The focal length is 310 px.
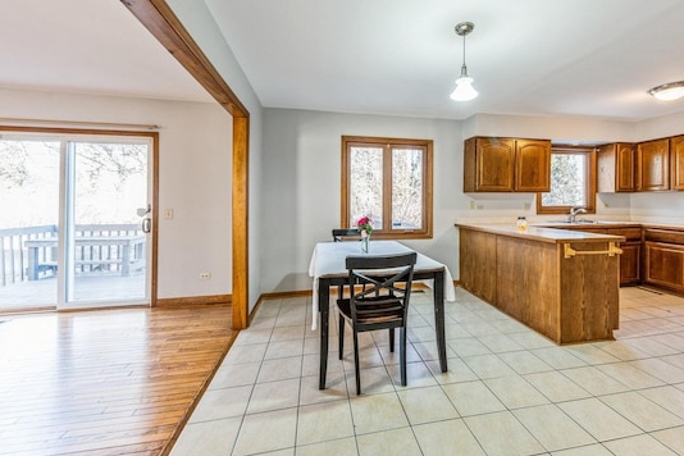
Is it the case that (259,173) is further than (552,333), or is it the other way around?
(259,173)

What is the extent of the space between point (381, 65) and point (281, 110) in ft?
5.83

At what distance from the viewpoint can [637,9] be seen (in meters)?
1.85

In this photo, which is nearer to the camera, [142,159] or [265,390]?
[265,390]

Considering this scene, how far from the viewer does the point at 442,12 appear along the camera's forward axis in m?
1.98

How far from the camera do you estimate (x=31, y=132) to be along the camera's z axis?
3778 millimetres

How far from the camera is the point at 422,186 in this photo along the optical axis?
4512 millimetres

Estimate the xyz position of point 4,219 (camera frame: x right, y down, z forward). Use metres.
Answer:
(-3.77, -0.10, 3.88)

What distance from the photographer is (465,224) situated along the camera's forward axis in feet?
14.1

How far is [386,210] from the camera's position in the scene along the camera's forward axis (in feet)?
14.5

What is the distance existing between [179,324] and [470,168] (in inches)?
159

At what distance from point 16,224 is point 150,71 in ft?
8.37

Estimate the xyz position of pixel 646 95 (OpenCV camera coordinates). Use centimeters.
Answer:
(350, -152, 331)

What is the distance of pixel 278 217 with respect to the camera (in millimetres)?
4221

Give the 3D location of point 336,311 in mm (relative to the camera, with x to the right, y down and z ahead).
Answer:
(-42, 958, 3641)

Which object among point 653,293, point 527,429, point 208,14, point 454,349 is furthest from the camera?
point 653,293

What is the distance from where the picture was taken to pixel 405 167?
4486 millimetres

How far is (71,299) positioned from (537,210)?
20.6 ft

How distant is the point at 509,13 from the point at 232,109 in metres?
2.37

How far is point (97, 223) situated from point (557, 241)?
16.2 feet

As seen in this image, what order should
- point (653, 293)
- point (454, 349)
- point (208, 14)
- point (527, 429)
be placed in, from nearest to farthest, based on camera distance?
point (527, 429) → point (208, 14) → point (454, 349) → point (653, 293)

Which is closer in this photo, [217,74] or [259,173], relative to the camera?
[217,74]

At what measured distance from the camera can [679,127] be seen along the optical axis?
12.6 feet
